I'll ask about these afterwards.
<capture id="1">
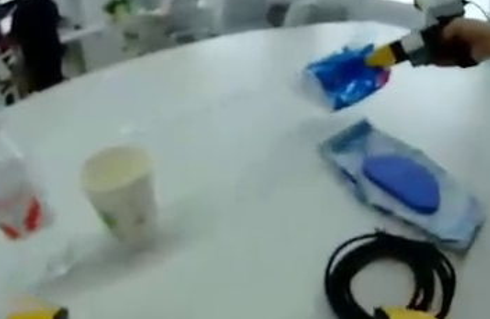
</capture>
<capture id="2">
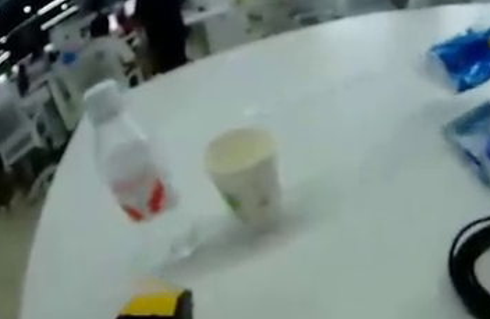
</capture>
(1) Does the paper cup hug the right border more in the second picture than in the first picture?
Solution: yes
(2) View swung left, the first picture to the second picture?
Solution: yes
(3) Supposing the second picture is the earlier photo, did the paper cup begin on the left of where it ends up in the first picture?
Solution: no
